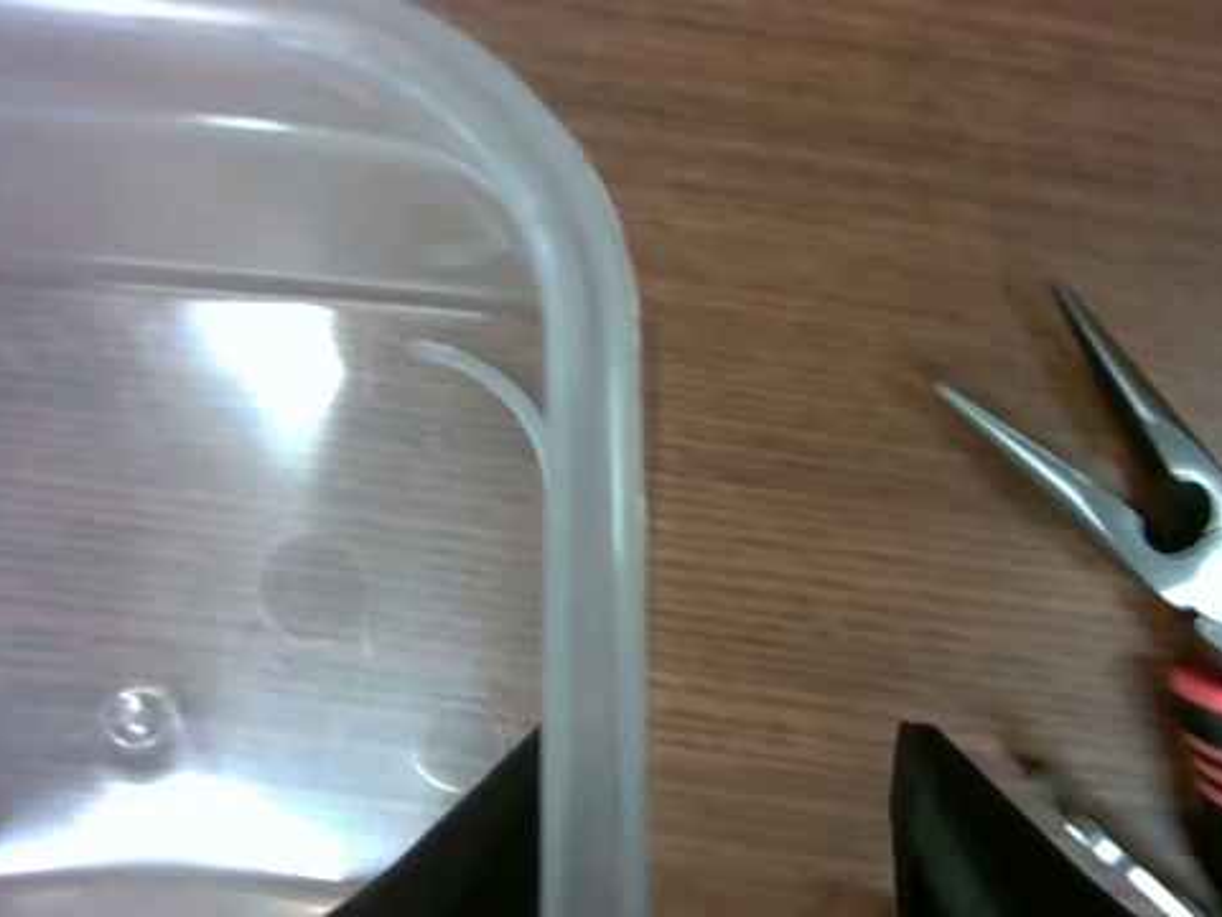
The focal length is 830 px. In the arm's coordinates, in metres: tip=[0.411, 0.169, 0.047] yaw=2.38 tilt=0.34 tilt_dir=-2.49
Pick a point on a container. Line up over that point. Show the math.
Container: at (291, 510)
Where the gripper would land: (722, 613)
Error right in the image ≈ -0.078 m
Error up in the image ≈ 0.020 m
Image right, in the arm's axes = (cos(yaw), sin(yaw)) = (cos(2.38), sin(2.38)) = (-0.724, 0.690)
Image up, in the arm's axes = (-sin(yaw), cos(yaw)) = (-0.690, -0.724)
Move = error right × image right + error up × image up = -0.078 × (-0.724, 0.690) + 0.020 × (-0.690, -0.724) = (0.043, -0.068) m
Goal = tip + move = (0.411, 0.169) + (0.043, -0.068) = (0.454, 0.101) m
Length of the move = √(0.043² + (-0.068)²) = 0.080 m
Already lined up (within 0.02 m)? 0.080 ≥ 0.02, so no
